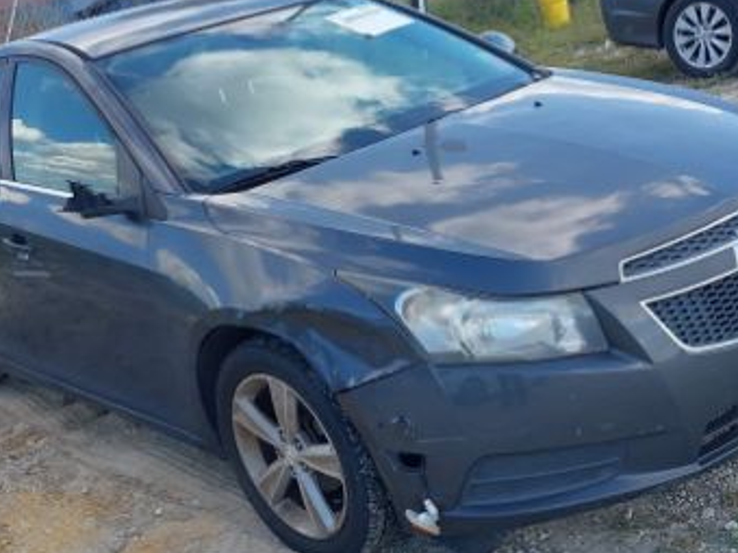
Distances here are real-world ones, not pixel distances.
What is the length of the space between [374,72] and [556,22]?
9.99 meters

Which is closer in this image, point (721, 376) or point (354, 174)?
point (721, 376)

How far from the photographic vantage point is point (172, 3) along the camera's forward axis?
5036mm

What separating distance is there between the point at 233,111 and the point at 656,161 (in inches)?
56.1

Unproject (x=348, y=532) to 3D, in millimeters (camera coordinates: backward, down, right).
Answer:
(-3595, 749, -60)

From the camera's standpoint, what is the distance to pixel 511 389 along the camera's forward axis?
3132 mm

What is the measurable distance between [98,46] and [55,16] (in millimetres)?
11157

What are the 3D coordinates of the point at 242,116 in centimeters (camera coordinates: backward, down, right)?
(-417, -54, -43)

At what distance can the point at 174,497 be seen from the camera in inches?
177

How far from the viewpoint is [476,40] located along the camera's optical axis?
5.09 meters

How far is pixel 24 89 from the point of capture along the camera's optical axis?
186 inches

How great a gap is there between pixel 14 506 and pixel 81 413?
0.85m

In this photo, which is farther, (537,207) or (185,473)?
(185,473)

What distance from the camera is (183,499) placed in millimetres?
4453

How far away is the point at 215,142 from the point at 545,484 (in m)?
1.61

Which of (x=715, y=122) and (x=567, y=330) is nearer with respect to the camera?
(x=567, y=330)

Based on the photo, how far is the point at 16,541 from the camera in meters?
4.43

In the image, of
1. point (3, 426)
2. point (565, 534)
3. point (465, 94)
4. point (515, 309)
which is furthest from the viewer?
point (3, 426)

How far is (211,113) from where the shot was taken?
4.17m

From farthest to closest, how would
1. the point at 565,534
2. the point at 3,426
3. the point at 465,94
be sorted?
1. the point at 3,426
2. the point at 465,94
3. the point at 565,534

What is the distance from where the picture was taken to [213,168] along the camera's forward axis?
13.0 feet

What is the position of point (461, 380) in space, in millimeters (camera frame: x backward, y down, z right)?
(-3151, 266, 235)

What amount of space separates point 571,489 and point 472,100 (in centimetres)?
172
